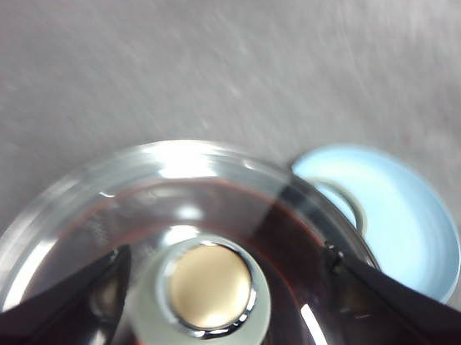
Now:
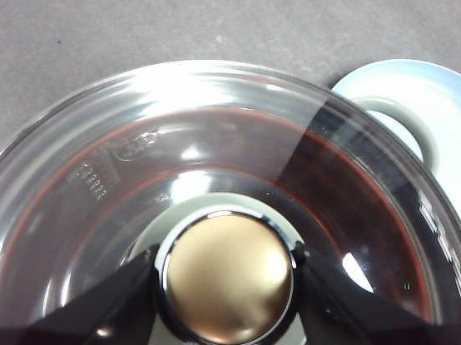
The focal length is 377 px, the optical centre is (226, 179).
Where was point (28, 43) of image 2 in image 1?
[46, 119]
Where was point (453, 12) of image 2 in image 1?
[393, 114]
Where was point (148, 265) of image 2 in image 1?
on the gripper
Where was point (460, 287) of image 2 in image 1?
hidden
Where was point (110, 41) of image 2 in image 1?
[115, 122]
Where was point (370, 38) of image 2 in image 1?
[326, 131]
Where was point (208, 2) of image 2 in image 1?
[197, 95]
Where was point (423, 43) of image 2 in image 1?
[368, 137]
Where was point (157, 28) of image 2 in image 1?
[155, 114]
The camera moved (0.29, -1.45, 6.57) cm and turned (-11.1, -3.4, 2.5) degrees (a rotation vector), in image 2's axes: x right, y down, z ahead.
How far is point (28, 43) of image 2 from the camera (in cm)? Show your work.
In image 1: (46, 119)
Lens distortion: small
Corrected for the turn = (46, 119) rotated by (11.1, 3.4, -2.5) degrees = (61, 51)
Disparity in x = 61 - 28 = 33 px
Pixels from centre = 61 - 226 = -165 px
Depth = (focal length * move right - pixels from centre * move ahead) / disparity = (377 * 0.29 - (-165) * 6.57) / 33 = (109.33 - (-1084.05)) / 33 = 1193.38 / 33 = 36.2 cm
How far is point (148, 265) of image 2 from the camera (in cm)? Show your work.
In image 1: it moves with the camera, so can't triangulate
Depth by eye ≈ 11.1 cm
